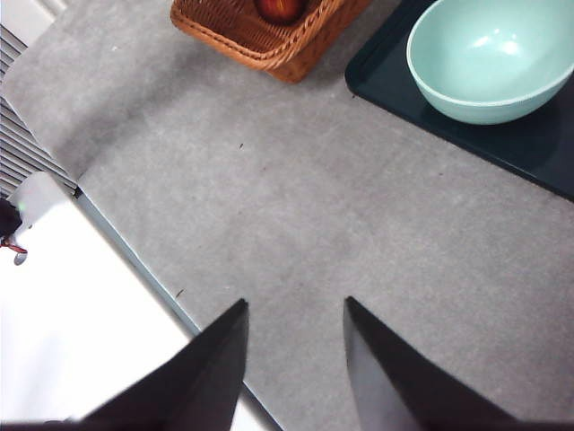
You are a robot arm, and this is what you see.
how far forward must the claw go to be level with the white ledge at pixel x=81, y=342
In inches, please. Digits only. 8.4
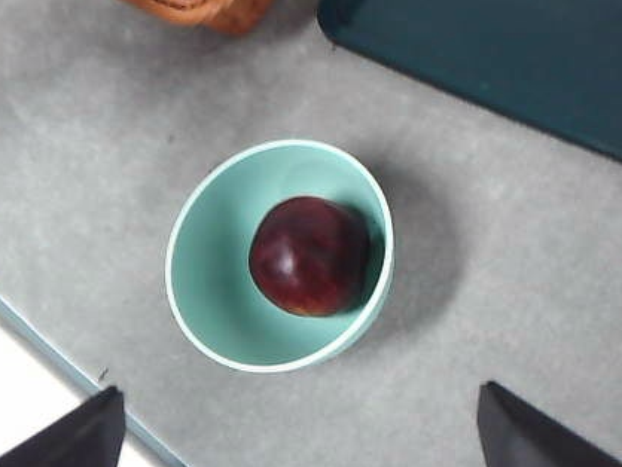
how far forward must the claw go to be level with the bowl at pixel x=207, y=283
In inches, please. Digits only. 8.6
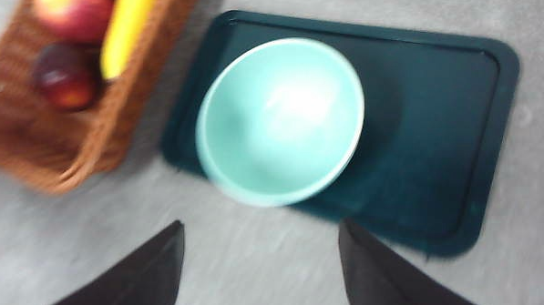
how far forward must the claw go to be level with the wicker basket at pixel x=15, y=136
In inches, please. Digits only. 11.7
